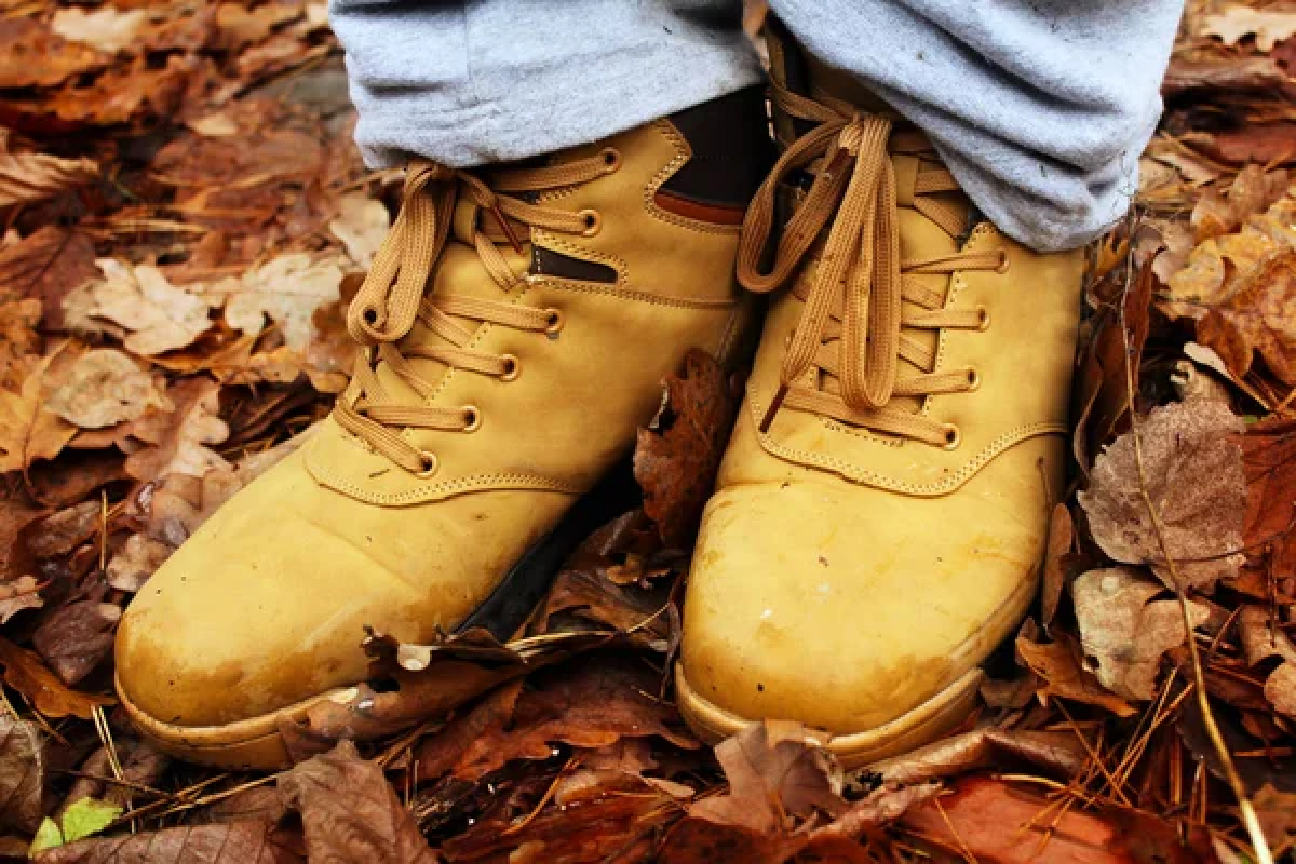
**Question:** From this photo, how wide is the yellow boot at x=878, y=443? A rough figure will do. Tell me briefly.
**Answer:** The yellow boot at x=878, y=443 is roughly 10cm across.

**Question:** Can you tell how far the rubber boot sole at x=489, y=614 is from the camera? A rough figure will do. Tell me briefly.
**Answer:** In this image, the depth of the rubber boot sole at x=489, y=614 is roughly 59cm.

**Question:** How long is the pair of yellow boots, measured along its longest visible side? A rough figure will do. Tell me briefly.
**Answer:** In real life, the pair of yellow boots is about 31cm long.

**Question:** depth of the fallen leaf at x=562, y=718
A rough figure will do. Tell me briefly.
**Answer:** From the viewpoint of this photo, the fallen leaf at x=562, y=718 is 56cm away.

